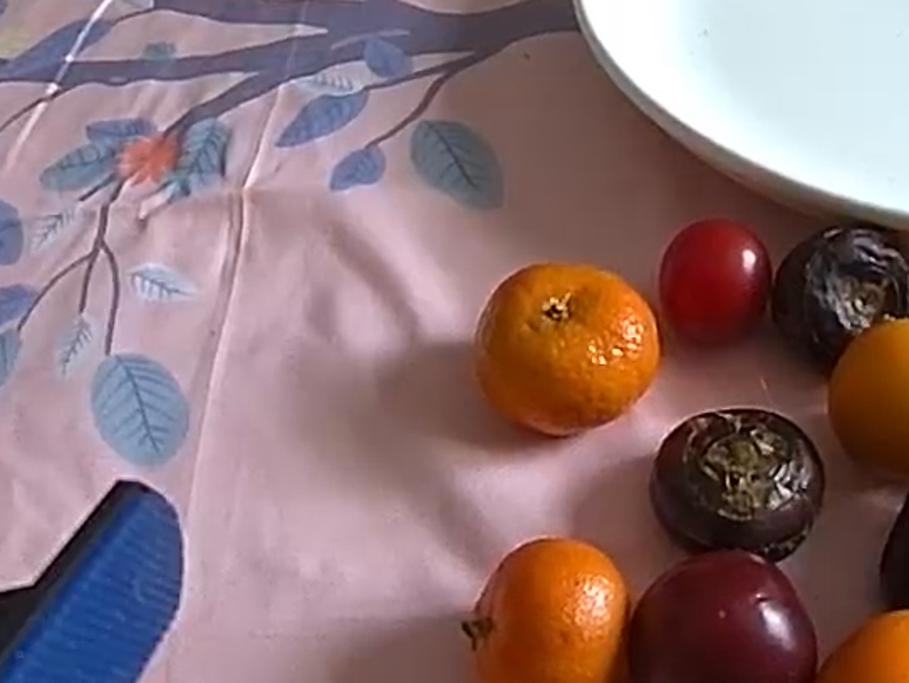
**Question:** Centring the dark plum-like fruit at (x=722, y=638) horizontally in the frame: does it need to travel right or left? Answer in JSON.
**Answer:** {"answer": "left"}

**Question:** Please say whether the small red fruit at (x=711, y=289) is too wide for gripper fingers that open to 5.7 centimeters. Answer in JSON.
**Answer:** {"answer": false}

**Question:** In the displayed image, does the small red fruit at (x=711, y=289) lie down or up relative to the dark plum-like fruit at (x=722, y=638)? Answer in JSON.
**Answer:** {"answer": "up"}

